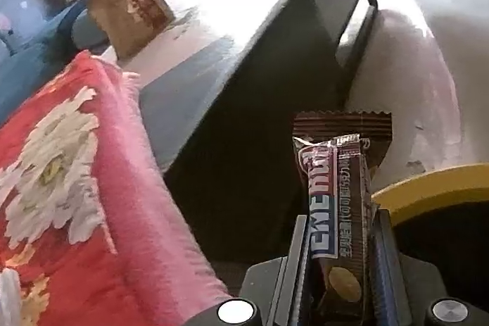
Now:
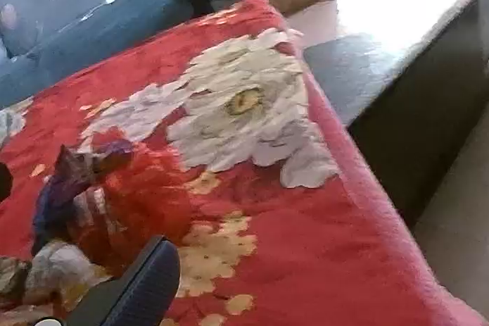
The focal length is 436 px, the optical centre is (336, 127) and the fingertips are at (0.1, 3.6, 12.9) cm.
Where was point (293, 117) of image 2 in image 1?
[76, 178]
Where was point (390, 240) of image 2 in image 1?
[138, 276]
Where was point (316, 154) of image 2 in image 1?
[88, 209]
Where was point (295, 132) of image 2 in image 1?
[76, 192]
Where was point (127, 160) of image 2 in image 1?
out of view
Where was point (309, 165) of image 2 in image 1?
[84, 221]
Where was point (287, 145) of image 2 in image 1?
[71, 206]
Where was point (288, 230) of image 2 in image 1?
[68, 283]
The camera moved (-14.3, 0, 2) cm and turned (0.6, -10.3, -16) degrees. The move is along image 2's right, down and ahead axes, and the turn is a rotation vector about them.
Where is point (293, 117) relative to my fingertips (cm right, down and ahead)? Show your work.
Match in image 1: (76, 178)
Lens distortion: too large to triangulate
Depth ≈ 37.1 cm
Right of the camera = (x - centre x) × depth / focal length = (293 - 336) × 37.1 / 436 = -3.7 cm
Down from the camera = (y - centre y) × depth / focal length = (117 - 127) × 37.1 / 436 = -0.9 cm
Offset = (right, down, depth) - fingertips = (-3.7, -0.9, 37.1) - (0.1, 3.6, 12.9) = (-3.8, -4.5, 24.2) cm
Is that point where the fingertips would close? no
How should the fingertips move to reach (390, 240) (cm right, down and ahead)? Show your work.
Match in image 1: (138, 276)
Lens distortion: too large to triangulate
Depth ≈ 25.5 cm
Right of the camera ≈ 3.2 cm
Down from the camera ≈ 6.8 cm
Offset = (right, down, depth) - fingertips = (3.2, 6.8, 25.5) - (0.1, 3.6, 12.9) = (3.1, 3.2, 12.6) cm
Is that point where the fingertips would close? no
